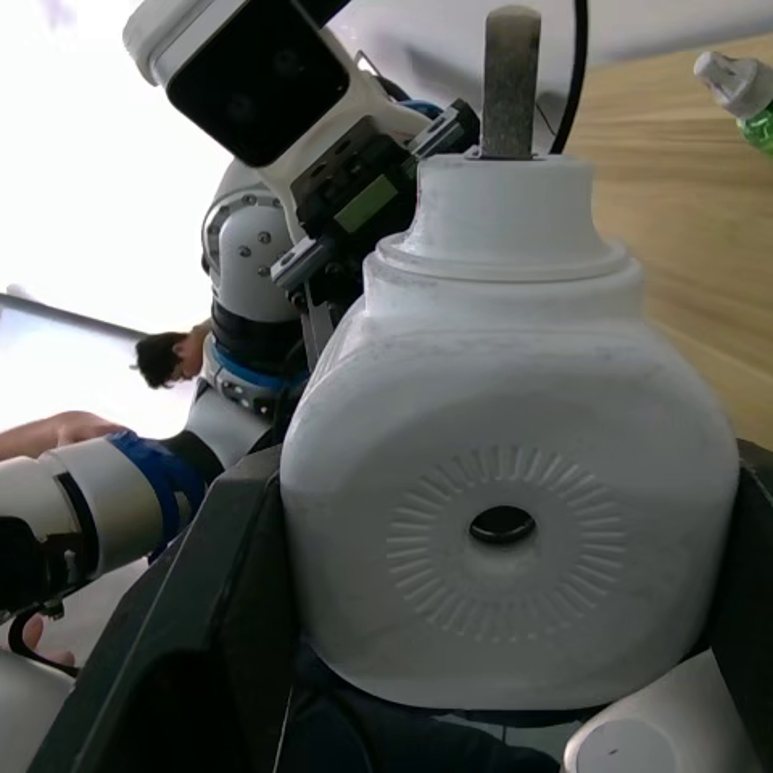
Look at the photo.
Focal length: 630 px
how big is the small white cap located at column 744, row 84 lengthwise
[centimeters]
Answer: 4.4 centimeters
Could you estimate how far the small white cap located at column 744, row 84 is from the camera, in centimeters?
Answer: 31.7 centimeters
